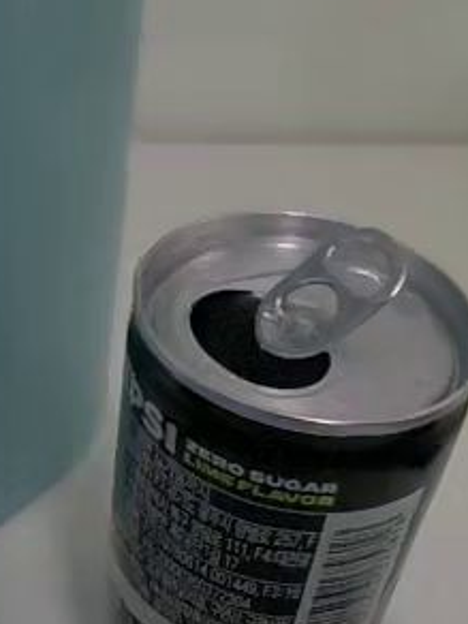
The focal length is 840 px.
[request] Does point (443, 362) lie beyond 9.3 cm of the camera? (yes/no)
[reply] yes
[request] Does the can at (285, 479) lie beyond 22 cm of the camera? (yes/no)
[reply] no
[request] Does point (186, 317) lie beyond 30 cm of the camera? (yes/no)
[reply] no
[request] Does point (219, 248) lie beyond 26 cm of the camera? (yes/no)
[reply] no
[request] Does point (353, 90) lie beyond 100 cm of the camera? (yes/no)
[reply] no
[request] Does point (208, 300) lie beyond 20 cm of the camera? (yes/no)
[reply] no
